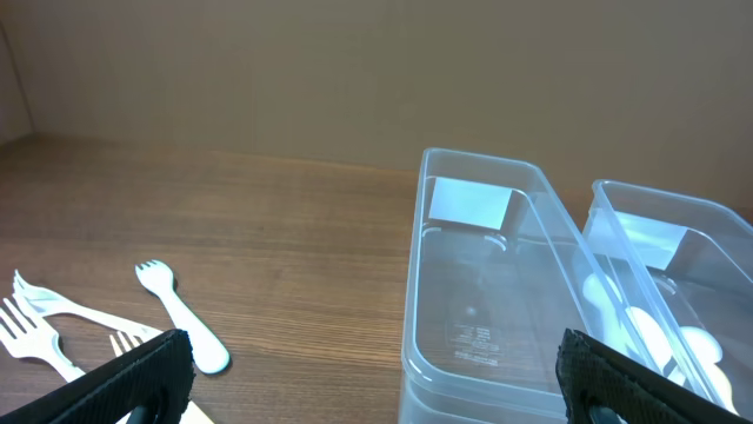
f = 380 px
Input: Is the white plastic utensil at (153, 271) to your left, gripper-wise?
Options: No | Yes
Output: Yes
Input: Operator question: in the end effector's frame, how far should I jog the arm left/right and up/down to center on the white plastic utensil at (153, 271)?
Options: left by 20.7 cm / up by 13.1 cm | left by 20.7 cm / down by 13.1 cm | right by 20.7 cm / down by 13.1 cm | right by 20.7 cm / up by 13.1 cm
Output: left by 20.7 cm / down by 13.1 cm
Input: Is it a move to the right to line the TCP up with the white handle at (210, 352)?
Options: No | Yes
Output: No
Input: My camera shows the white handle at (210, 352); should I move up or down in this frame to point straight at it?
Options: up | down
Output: down
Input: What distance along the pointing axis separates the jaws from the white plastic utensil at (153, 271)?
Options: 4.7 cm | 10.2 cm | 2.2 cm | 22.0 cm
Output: 22.0 cm
